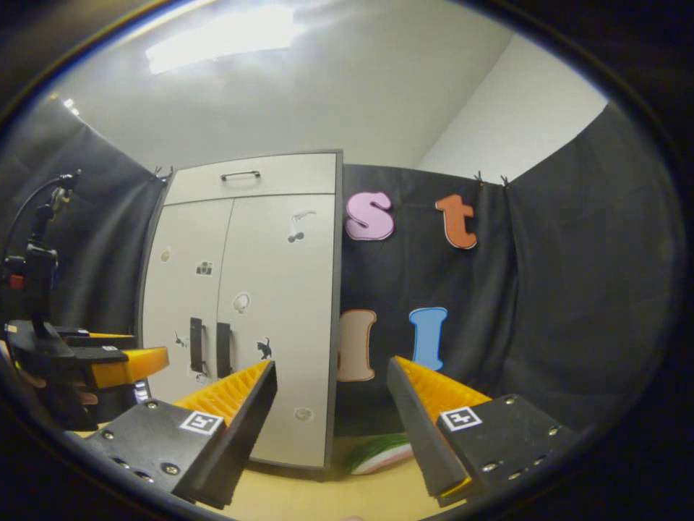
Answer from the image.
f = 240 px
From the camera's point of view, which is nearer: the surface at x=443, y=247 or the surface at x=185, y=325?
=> surface at x=185, y=325
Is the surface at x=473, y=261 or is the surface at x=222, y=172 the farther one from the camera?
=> surface at x=473, y=261
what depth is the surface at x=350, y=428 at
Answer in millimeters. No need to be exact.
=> 710
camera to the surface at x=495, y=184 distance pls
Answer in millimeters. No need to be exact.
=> 1011
